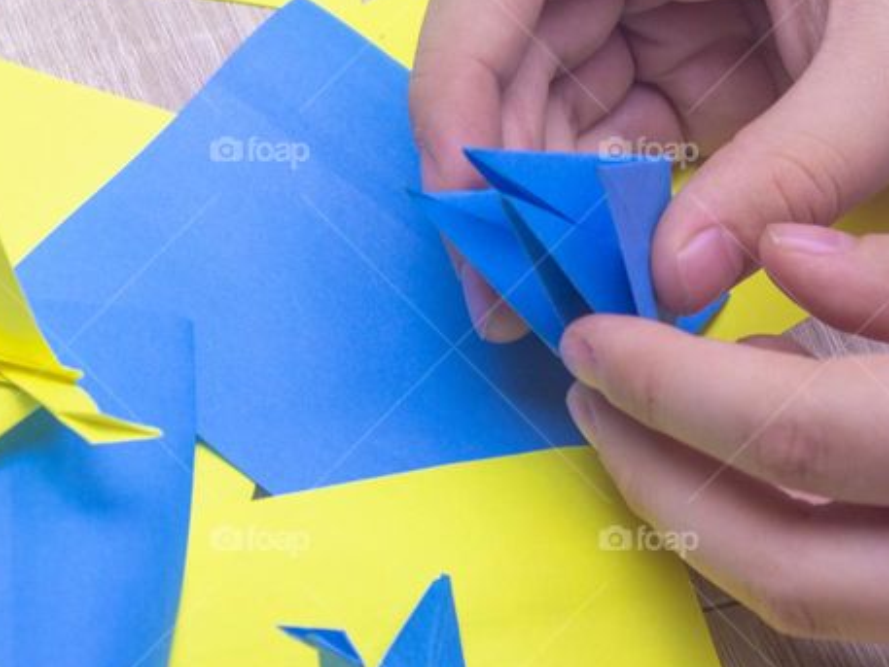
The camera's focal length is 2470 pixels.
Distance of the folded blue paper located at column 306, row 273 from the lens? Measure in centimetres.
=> ~40.1 cm
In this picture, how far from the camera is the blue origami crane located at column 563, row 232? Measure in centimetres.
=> ~36.5 cm
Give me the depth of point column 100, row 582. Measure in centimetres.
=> ~36.3 cm
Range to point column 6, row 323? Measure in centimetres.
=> ~36.3 cm
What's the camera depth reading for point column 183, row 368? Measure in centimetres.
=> ~38.4 cm
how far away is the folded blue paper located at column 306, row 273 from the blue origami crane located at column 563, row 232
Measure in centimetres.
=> ~5.2 cm
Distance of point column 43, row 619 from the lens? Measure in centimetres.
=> ~35.9 cm
